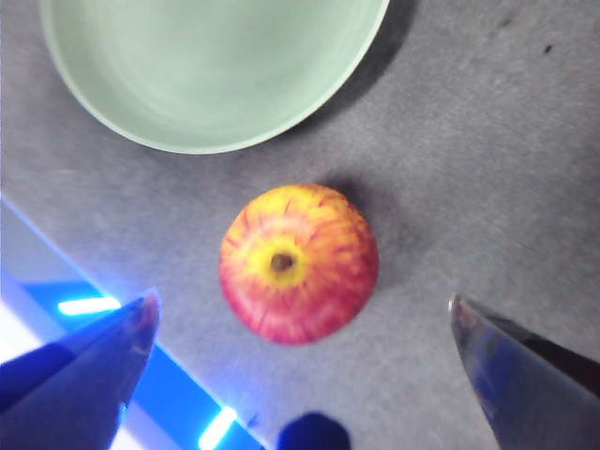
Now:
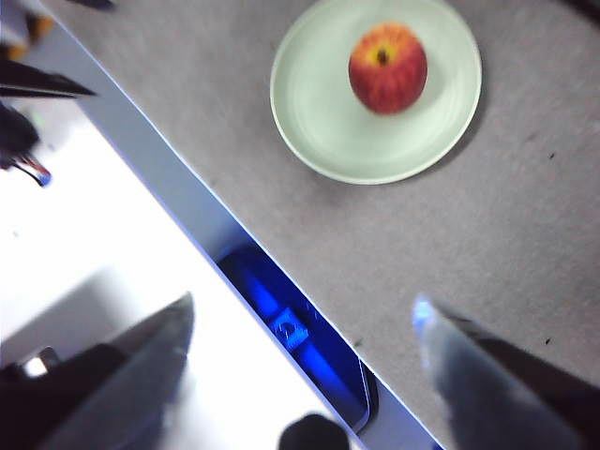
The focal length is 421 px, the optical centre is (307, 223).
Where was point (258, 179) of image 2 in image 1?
[62, 168]
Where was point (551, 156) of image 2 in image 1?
[547, 49]
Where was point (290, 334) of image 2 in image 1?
hidden
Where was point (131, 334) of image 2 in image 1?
on the gripper
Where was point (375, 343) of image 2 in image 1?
[280, 419]
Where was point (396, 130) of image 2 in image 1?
[269, 48]
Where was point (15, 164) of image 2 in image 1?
out of view
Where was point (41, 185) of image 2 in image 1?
out of view
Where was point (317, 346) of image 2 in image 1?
hidden
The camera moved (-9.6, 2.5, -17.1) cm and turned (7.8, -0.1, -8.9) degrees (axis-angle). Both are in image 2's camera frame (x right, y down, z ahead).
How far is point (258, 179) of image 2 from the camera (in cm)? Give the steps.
Same point in image 1: (62, 168)
Lens distortion: small
With the camera's turn undone = (62, 168) rotated by (-7.8, 0.1, 8.9) degrees = (73, 189)
Disparity in x = 73 - 258 = -185 px
Pixels from centre = 73 - 307 = -234 px
Depth = (focal length · move right - pixels from centre · move ahead) / disparity = (421 · (-9.6) - (-234) · (-17.1)) / (-185) = (-4041.6 - 4001.4) / (-185) = -8043 / (-185) = 43.5 cm
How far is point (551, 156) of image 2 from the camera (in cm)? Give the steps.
Same point in image 1: (547, 49)
Lens distortion: small
With the camera's turn undone = (547, 49) rotated by (-7.8, 0.1, 8.9) degrees = (557, 150)
Disparity in x = 557 - 551 = 6 px, too small to triangulate
Depth by eye ≈ 39.0 cm
